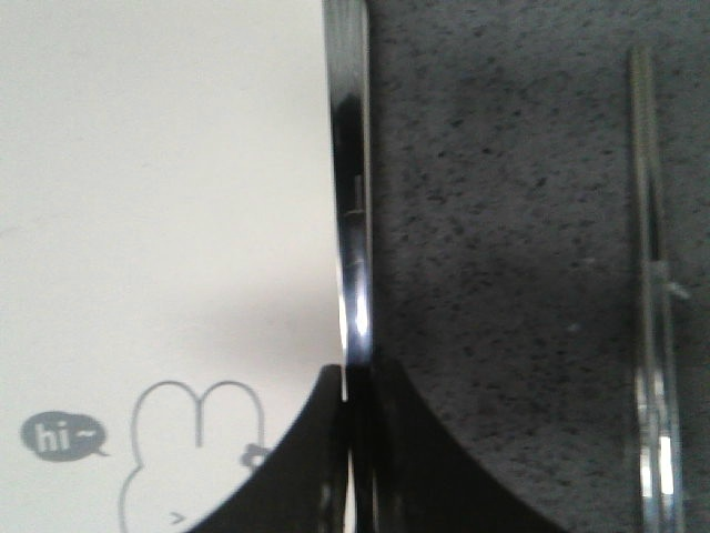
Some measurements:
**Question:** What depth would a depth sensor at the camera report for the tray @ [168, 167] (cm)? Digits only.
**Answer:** 19.9

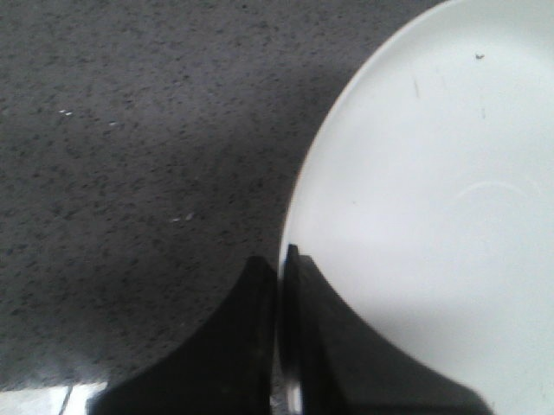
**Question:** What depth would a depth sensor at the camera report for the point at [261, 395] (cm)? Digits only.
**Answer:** 6.8

